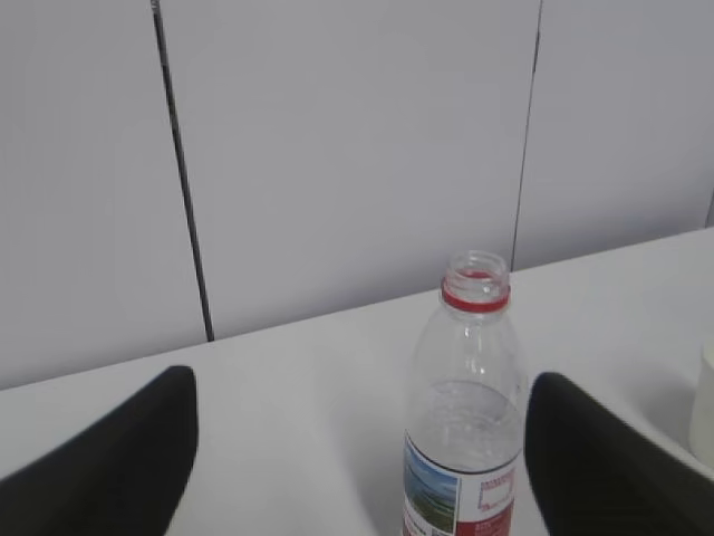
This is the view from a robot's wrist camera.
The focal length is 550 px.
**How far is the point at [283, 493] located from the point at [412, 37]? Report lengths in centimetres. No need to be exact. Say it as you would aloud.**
Forty-three centimetres.

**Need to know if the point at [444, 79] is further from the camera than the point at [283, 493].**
Yes.

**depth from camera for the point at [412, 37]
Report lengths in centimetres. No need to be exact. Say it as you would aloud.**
Fifty-five centimetres.

